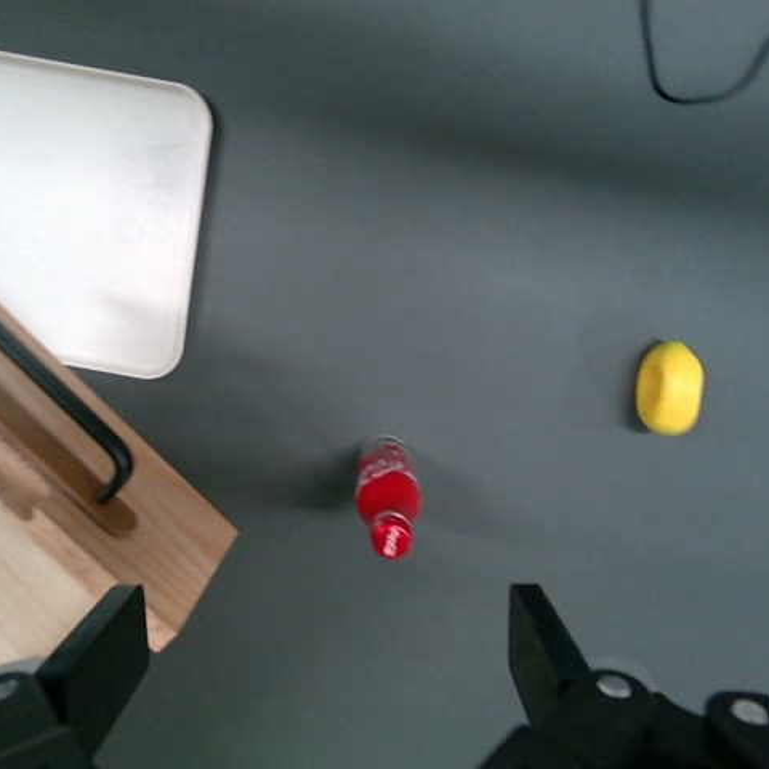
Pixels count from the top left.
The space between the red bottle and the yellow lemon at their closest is 21 centimeters.
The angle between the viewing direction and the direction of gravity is 10°.
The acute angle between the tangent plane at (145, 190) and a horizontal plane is 0°.
